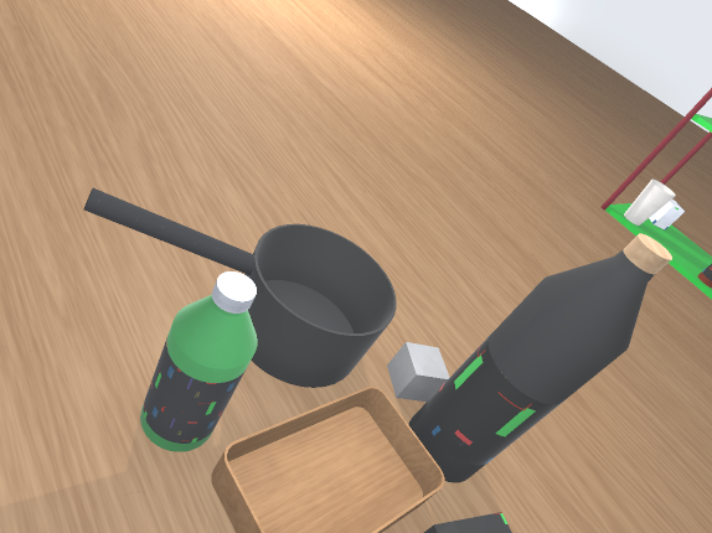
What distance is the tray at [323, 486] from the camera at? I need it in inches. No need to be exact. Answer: 19 inches
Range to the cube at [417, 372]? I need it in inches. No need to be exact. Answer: 23 inches
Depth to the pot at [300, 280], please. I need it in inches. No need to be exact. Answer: 27 inches
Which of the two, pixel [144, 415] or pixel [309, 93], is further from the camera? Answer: pixel [309, 93]
